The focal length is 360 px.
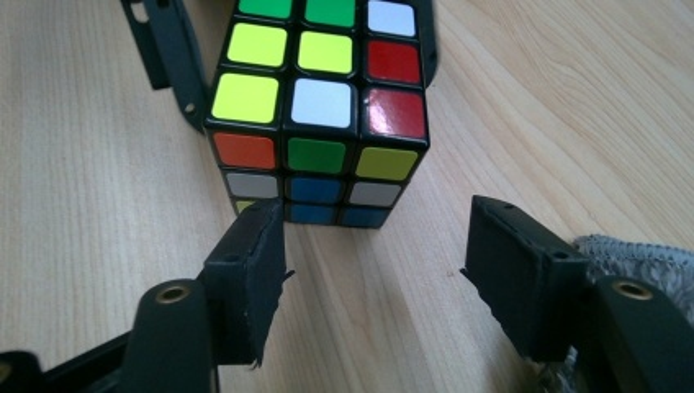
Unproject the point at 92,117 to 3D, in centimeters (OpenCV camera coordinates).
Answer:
(-10.3, -3.2, 14.3)

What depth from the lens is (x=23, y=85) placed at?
14.5 cm

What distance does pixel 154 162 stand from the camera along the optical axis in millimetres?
138

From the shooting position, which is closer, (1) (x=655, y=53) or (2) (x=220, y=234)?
(2) (x=220, y=234)

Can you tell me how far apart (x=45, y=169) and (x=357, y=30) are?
0.414ft

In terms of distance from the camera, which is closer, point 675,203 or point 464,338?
point 464,338

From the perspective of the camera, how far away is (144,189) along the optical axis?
13.2 cm

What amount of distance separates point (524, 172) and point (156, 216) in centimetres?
15.4

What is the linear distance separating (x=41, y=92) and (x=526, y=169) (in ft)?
0.689

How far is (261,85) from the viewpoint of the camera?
75 mm

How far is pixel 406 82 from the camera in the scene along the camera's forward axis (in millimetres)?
81

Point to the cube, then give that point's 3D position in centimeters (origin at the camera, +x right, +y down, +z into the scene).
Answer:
(316, 107), at (-0.6, -1.9, 7.4)

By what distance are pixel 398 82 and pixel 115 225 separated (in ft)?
0.360

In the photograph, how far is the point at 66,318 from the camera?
0.362 ft

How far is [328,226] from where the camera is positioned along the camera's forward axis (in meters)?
0.136

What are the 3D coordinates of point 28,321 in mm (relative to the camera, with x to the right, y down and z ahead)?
(-97, 39, 109)

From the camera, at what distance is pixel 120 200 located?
5.09 inches

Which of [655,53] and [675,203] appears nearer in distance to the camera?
[675,203]
